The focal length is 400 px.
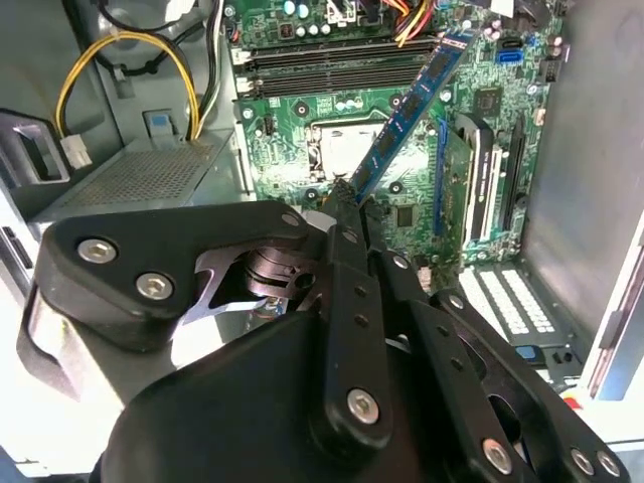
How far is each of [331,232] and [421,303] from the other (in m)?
0.037

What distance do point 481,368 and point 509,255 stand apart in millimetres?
320

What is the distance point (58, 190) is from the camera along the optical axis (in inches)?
9.34

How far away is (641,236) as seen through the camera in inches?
7.95

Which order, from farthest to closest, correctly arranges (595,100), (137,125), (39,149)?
(137,125) > (595,100) > (39,149)

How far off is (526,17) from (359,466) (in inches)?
11.41

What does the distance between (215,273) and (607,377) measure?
0.885 feet

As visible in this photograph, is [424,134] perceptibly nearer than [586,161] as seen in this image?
No

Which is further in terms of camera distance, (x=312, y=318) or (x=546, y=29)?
(x=546, y=29)

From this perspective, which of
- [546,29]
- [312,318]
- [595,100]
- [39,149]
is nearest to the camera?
[312,318]

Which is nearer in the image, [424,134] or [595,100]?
[595,100]

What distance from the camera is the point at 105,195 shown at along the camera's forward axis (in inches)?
9.25

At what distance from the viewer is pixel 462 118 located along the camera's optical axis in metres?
0.284

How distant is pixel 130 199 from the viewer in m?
0.227

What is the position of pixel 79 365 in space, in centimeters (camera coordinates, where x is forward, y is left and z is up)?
(7.0, 4.3, -2.2)

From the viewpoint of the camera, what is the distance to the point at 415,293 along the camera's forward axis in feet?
0.369

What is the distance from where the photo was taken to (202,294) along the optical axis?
9.4 cm

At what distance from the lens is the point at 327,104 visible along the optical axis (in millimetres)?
314

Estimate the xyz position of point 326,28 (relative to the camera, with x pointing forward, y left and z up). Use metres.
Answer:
(0.274, -0.004, 0.146)

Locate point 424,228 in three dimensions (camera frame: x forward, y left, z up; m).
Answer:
(0.373, -0.097, 0.010)

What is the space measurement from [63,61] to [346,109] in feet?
0.663

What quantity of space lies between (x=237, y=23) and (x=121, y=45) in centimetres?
9.4

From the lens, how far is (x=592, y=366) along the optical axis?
0.828ft
